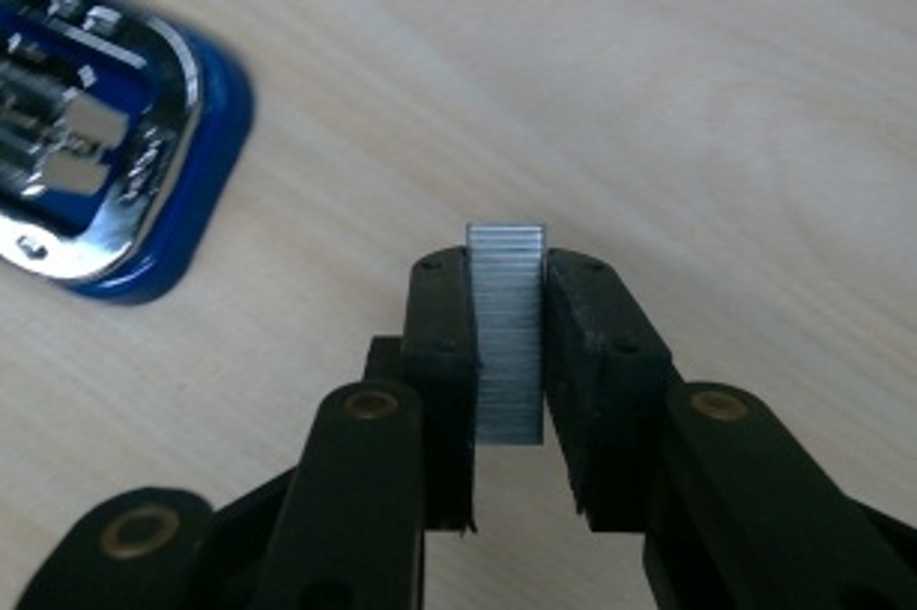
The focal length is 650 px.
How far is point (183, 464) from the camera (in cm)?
13.3
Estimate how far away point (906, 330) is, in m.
0.127
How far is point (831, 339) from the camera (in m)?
0.128
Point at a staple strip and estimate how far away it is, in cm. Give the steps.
Location: (506, 333)
Edge pixels: (506, 225), (506, 444)
Span in the image = 444 - 225 = 219 px
True span ~ 3.3 cm
Distance from the camera = focal length * true span / span in the image = 650 * 3.3 / 219 = 9.8 cm
